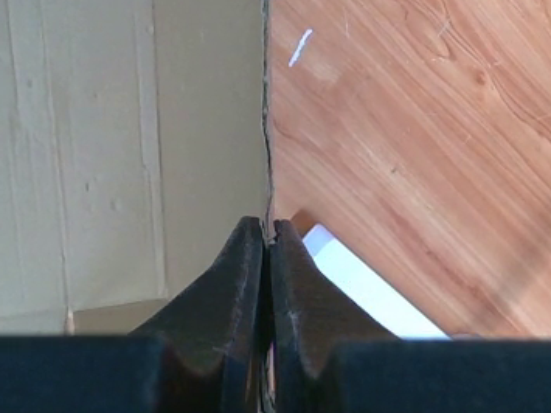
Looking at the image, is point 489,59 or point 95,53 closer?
point 95,53

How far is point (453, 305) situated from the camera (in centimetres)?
46.1

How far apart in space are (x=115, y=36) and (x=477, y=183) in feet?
0.891

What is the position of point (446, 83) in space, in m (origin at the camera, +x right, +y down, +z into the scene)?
(0.116, -0.084, 0.406)

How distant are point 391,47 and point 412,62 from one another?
0.061ft

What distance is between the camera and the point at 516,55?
0.418 metres

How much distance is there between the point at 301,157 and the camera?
38.7 centimetres

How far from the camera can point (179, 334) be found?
8.1cm

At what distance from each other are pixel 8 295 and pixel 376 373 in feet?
1.135

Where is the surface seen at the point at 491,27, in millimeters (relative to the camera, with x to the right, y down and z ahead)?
(148, -123, 405)

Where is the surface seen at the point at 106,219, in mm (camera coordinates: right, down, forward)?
(-97, 7, 347)

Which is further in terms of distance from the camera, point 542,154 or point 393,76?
point 542,154

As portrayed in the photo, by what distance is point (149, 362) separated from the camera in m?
0.035

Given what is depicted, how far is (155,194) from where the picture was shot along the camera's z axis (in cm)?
35.1

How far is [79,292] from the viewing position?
35.5 cm

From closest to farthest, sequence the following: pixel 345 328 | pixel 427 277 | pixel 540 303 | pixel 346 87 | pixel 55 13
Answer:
1. pixel 345 328
2. pixel 55 13
3. pixel 346 87
4. pixel 427 277
5. pixel 540 303

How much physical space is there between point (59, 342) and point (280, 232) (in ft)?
0.329

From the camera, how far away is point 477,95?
0.417 metres

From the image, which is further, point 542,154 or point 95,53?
point 542,154

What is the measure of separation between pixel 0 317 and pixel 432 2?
326 millimetres

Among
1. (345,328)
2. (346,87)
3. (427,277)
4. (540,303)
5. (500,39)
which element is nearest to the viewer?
(345,328)

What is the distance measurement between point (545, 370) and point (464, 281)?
1.462 feet

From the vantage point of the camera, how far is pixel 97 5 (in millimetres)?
313
